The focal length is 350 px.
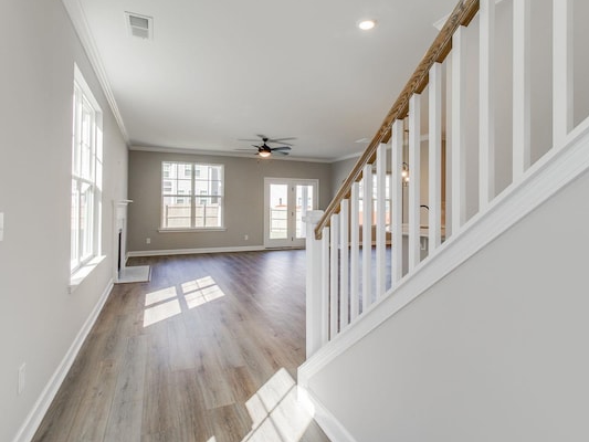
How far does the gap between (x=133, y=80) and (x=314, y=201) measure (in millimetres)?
6558

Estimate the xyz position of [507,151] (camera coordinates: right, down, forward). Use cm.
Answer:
(114, -37, 180)

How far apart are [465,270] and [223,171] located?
8405 mm

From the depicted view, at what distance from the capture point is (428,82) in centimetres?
120

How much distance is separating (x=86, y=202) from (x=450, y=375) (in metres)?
3.65

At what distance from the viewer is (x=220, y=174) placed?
897 centimetres

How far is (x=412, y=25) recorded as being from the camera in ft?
8.92

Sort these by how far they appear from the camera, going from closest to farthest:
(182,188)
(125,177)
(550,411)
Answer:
(550,411), (125,177), (182,188)

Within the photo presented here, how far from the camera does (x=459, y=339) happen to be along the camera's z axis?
102 cm

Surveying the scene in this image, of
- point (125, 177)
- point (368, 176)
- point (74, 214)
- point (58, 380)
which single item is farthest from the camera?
point (125, 177)

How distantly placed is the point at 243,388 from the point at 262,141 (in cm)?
575

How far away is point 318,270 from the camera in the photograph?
2041mm

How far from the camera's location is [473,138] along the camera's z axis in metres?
2.00

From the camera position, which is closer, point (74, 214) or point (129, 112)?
point (74, 214)

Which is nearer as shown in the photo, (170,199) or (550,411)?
(550,411)

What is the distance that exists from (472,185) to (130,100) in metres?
4.44

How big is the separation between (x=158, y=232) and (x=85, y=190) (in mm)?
5148

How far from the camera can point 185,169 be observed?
8642 mm

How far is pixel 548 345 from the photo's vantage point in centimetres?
77

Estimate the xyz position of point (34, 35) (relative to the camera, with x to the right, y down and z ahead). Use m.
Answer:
(-1.35, -0.96, 1.85)

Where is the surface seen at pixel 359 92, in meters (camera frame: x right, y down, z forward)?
(0.82, -1.61, 4.28)

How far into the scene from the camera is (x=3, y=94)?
150 centimetres

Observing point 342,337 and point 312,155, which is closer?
point 342,337
